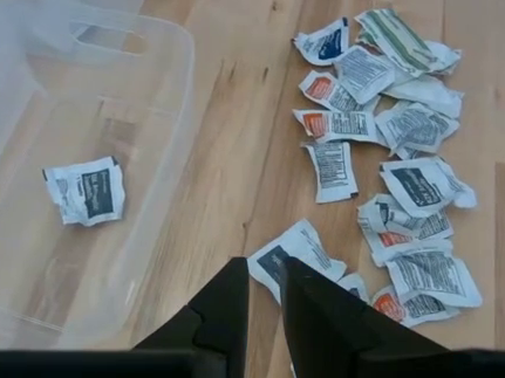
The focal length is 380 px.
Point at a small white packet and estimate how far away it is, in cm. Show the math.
Position in the image: (83, 184)
Endpoints: (53, 200), (122, 187)
Apparent span = sqrt((122 - 53)^2 + (200 - 187)^2) = 70 px
Real span: about 4.8 cm
Depth = focal length * real span / apparent span = 380 * 4.8 / 70 = 26.1 cm
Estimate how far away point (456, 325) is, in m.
0.234
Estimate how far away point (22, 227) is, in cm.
26.7
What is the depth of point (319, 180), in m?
0.268
